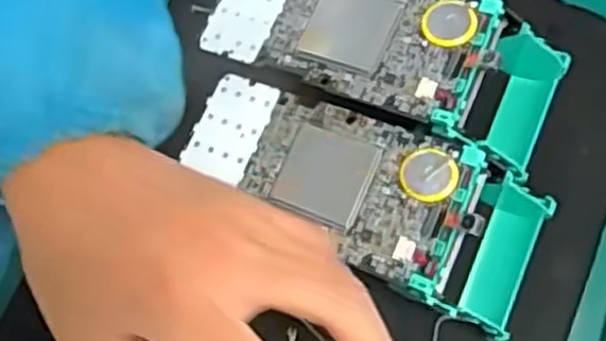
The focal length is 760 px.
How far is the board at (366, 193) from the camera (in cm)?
35.5
